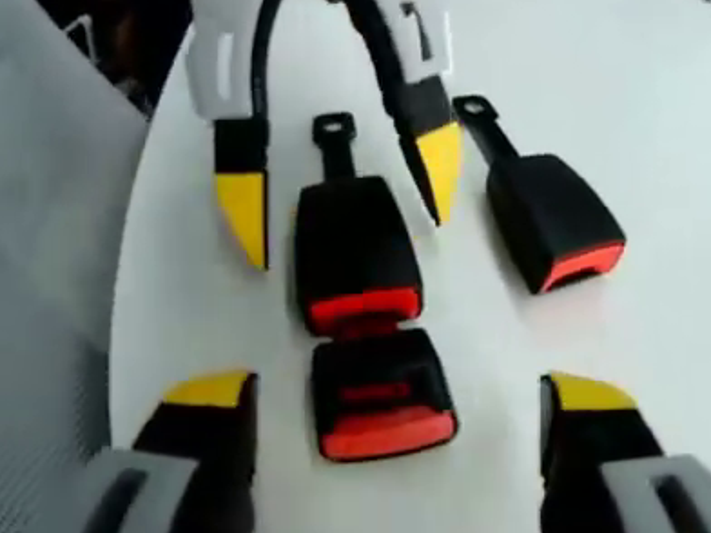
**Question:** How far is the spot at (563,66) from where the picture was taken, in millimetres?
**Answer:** Approximately 273 mm.

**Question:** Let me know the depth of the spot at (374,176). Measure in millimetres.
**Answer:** About 184 mm from the camera.

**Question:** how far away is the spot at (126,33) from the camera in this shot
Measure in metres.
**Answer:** Somewhere near 1.118 m.

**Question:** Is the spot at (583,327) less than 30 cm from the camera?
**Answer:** yes

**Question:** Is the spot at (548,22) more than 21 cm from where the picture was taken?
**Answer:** yes

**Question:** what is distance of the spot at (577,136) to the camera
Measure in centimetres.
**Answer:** Looks like 22.2 cm.

